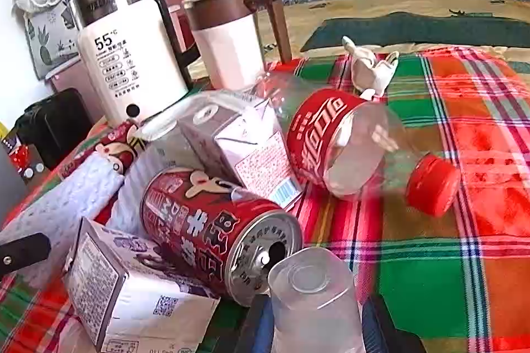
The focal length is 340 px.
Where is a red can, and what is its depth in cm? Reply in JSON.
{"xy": [229, 235], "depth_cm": 13.7}
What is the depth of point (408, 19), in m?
0.910
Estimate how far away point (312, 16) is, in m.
1.084
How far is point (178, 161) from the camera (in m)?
0.210
